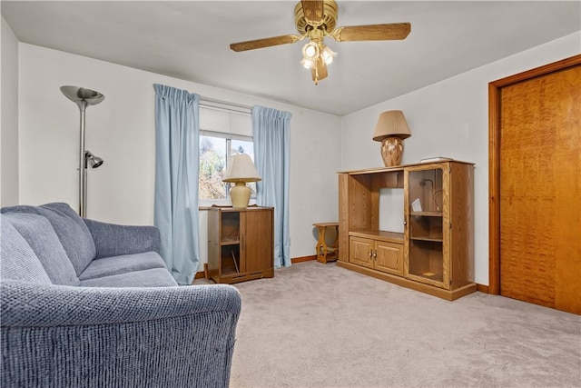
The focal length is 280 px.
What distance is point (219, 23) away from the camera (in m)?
2.18

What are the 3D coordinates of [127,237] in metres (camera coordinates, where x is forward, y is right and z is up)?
(2.36, -1.38, -0.37)

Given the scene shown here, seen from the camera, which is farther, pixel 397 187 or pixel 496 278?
pixel 397 187

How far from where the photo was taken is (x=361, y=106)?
4188 mm

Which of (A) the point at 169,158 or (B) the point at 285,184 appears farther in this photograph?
(B) the point at 285,184

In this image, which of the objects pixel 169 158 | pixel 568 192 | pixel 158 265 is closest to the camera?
pixel 158 265

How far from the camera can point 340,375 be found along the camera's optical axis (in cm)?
148

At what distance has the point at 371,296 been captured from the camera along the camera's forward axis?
2662 mm

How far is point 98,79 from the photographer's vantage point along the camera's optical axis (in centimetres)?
279

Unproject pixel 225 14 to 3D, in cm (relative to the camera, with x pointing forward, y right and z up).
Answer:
(208, -48, 133)

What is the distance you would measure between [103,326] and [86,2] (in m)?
2.33

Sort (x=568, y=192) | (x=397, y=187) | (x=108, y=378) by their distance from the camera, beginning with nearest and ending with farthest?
(x=108, y=378) → (x=568, y=192) → (x=397, y=187)

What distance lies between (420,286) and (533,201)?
1.28 meters

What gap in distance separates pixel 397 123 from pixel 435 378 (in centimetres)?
260

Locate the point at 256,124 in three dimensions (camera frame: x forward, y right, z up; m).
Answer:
(3.70, -0.45, 0.92)

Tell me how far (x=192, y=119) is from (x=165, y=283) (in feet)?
7.24

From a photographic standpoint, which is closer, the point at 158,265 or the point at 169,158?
the point at 158,265

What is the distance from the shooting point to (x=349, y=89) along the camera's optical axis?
351 centimetres

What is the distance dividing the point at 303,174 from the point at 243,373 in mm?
3049

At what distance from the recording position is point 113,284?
4.86 feet

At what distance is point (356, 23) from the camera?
7.09ft

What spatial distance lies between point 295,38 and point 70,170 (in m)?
2.40

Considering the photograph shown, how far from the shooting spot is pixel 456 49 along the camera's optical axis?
2574 mm
